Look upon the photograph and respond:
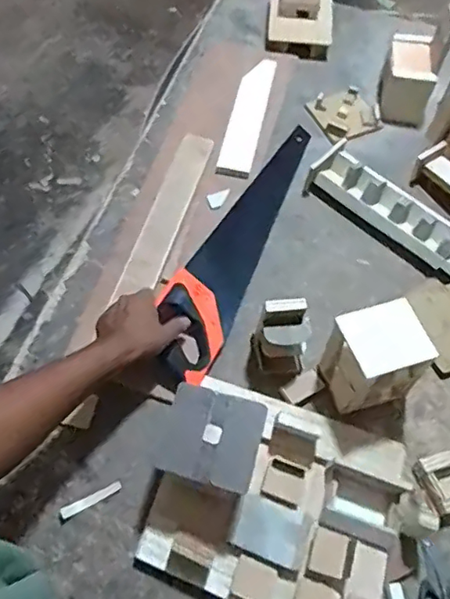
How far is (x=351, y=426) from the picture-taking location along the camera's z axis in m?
0.741

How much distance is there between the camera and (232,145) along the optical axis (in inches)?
37.12

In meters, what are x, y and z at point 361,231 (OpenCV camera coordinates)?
(0.221, -0.112, 0.913)

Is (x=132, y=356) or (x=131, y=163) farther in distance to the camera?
(x=131, y=163)

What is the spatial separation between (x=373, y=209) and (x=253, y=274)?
0.742 ft

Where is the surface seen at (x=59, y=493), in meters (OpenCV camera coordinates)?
(-0.207, 0.240, 0.695)

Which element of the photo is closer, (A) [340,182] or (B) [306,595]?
(B) [306,595]

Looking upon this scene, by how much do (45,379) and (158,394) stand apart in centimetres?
21.3

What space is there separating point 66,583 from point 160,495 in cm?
14.0

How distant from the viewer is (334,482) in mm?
708

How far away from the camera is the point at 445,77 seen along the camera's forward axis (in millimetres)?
951

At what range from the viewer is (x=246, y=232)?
87.2 centimetres

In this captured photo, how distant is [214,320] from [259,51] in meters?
0.603

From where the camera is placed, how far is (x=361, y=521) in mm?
691

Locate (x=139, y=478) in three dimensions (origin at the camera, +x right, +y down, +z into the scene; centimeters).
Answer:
(-10.7, 22.1, 70.1)

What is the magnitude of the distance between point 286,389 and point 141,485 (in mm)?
228

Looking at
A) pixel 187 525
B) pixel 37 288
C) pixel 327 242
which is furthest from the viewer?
pixel 37 288

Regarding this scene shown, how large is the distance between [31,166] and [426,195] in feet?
4.929

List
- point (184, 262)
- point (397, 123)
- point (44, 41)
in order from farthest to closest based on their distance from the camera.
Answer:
point (44, 41)
point (397, 123)
point (184, 262)

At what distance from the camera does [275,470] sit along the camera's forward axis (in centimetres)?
69.9

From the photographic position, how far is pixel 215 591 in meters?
0.639

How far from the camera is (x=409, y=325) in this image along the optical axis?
685 mm

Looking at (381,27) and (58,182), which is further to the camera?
(58,182)
